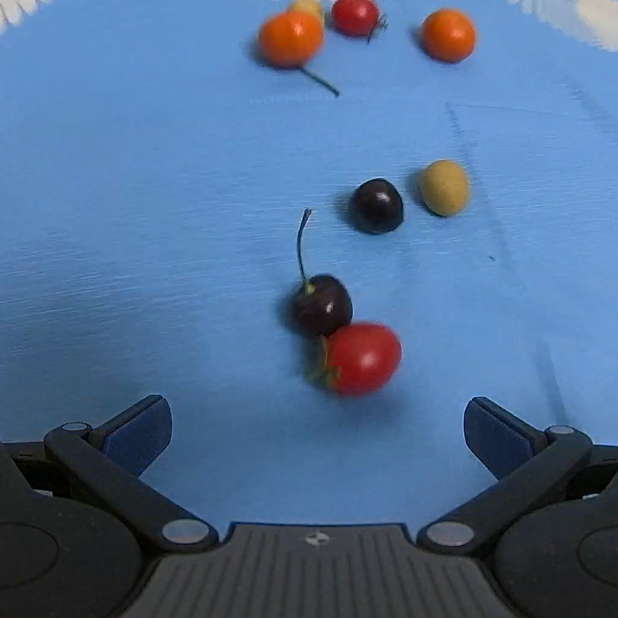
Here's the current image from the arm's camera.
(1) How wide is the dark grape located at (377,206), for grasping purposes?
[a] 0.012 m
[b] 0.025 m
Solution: [b] 0.025 m
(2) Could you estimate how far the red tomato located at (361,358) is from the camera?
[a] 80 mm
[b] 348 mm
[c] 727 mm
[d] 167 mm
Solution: [d] 167 mm
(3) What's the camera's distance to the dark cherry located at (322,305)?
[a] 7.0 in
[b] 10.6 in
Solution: [a] 7.0 in
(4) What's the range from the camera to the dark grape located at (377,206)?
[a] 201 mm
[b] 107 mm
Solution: [a] 201 mm
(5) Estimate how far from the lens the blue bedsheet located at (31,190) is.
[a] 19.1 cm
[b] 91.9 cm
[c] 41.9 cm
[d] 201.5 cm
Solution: [a] 19.1 cm
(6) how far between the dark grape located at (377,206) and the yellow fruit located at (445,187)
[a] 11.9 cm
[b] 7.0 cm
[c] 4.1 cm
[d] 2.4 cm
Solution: [c] 4.1 cm
